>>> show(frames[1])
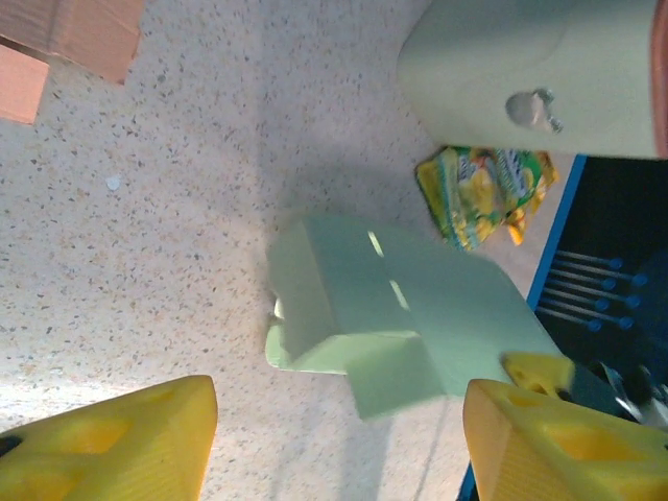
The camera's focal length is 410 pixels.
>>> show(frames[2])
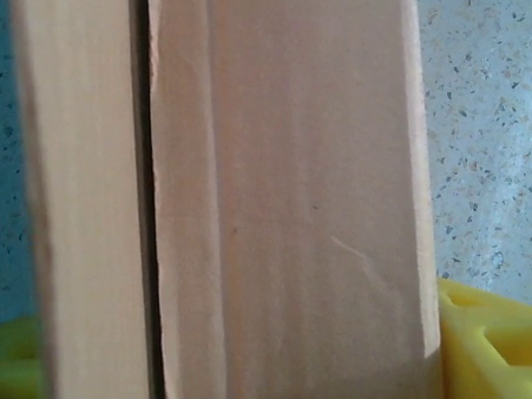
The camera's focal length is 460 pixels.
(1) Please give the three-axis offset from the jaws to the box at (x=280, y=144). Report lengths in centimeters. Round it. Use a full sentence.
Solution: In the end effector's own frame, reaching the box at (x=280, y=144) takes a move of 0 centimetres to the left, 4 centimetres up and 1 centimetre back.
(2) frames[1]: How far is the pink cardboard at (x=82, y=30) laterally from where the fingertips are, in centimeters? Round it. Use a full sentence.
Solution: Lining my fingers up with the pink cardboard at (x=82, y=30) takes a sideways move of 13 centimetres to the left.
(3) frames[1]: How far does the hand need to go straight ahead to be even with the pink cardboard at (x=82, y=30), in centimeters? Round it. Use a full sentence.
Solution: Counting only the direction the gripper points, the pink cardboard at (x=82, y=30) is ahead of the jaw tips by 17 centimetres.
